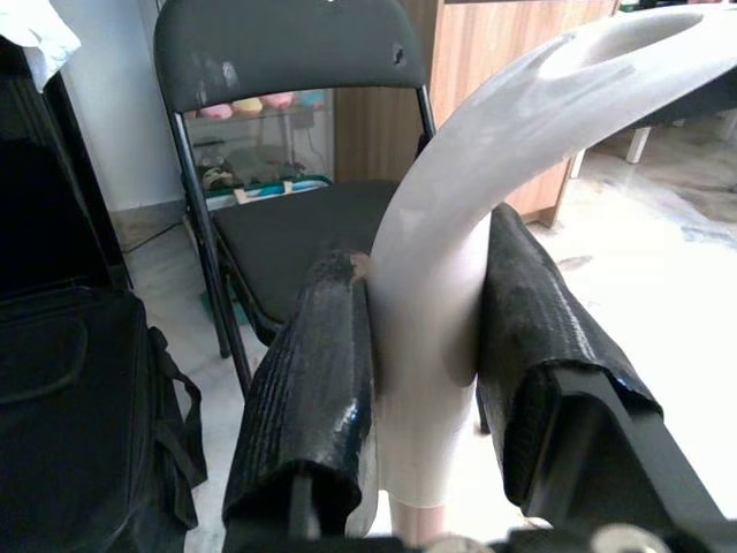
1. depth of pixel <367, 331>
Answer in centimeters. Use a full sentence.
In camera coordinates, pixel <367, 331> has a depth of 6.6 cm.
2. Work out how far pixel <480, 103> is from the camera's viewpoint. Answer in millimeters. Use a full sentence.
Pixel <480, 103> is at a depth of 64 mm.
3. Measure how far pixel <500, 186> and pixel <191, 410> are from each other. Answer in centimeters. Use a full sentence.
A straight line from pixel <500, 186> to pixel <191, 410> would be 91.0 cm long.
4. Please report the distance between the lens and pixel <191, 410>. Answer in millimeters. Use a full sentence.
Along the camera's viewing axis, pixel <191, 410> is 855 mm out.
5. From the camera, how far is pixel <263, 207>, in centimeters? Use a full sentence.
The camera is separated from pixel <263, 207> by 76.2 cm.
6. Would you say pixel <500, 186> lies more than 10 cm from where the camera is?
No.
